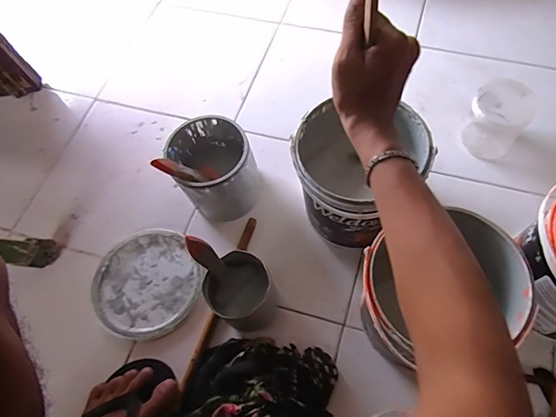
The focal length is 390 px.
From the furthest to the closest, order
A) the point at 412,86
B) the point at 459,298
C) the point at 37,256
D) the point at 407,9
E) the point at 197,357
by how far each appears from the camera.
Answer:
the point at 407,9 → the point at 412,86 → the point at 37,256 → the point at 197,357 → the point at 459,298

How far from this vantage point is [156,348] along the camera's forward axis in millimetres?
605

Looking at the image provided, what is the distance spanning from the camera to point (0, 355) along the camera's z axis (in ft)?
0.983

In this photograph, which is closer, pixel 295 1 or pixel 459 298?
pixel 459 298

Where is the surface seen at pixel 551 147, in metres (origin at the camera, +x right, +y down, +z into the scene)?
(0.488, -0.108, 0.654)

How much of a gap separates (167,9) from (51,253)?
636 millimetres

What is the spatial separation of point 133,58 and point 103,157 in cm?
54.2

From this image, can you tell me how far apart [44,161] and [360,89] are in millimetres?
685

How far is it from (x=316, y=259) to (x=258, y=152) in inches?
9.02

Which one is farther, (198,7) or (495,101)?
(198,7)

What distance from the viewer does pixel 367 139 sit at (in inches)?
13.33

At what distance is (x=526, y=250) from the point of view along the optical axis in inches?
18.94

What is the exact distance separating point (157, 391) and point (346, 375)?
26.2 centimetres

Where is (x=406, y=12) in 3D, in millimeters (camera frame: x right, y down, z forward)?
(278, -426, 824)

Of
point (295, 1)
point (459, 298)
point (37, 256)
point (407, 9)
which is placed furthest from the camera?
point (295, 1)

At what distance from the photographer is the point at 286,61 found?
83.0 centimetres

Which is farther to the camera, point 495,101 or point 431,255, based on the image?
point 495,101

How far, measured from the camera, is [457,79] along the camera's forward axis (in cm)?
73.8

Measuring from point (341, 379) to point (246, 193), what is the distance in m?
0.314

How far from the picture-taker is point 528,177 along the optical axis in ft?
2.141

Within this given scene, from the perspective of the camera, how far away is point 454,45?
0.779 metres

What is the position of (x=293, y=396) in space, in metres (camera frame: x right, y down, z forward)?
(0.022, 0.254, 0.527)

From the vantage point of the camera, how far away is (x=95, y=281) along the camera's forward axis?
65.2 cm
